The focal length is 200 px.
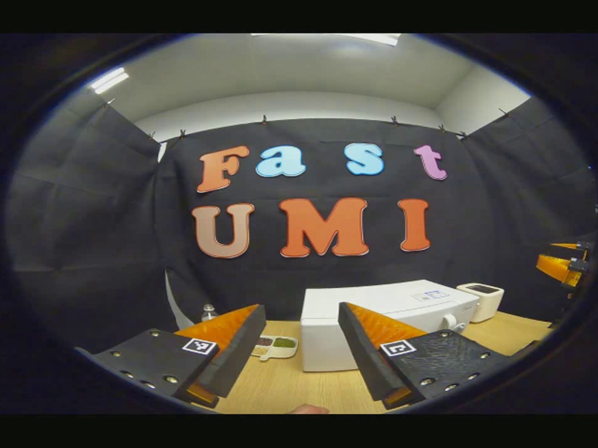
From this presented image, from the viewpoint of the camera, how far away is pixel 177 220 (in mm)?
985

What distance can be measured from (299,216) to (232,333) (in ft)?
2.591

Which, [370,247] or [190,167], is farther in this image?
[190,167]

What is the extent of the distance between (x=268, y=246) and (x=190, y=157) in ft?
2.716

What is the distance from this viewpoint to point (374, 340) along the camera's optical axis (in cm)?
8.1

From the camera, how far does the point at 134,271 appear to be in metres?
0.690

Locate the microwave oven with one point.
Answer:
(333, 332)

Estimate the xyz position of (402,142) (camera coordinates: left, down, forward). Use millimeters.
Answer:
(-565, -506, 901)

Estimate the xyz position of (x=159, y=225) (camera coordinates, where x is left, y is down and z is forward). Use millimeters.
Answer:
(792, 7, 934)

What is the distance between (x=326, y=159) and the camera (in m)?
0.945

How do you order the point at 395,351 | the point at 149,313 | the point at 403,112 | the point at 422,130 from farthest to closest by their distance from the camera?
the point at 403,112 > the point at 422,130 > the point at 149,313 > the point at 395,351

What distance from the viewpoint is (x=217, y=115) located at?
1.350m

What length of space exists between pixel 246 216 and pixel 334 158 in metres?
0.541

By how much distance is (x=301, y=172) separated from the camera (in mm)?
946

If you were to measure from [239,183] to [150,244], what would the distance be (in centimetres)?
62.2

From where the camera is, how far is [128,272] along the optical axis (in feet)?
2.132

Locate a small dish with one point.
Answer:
[274, 346]

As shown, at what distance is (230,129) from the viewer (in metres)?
1.116
